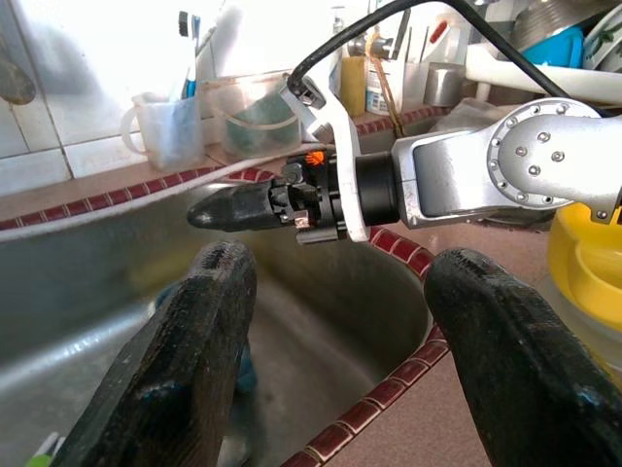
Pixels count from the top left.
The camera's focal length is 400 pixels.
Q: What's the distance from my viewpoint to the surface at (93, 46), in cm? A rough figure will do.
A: About 41 cm.
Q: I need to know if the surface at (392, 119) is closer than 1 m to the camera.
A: Yes
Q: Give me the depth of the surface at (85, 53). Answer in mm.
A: That's 402 mm.
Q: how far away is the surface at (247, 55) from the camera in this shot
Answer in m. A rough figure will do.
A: I'd estimate 0.52 m.
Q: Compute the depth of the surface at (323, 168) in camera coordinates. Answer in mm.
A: 240 mm or so.
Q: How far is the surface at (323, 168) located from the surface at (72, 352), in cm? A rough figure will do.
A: The distance is about 35 cm.
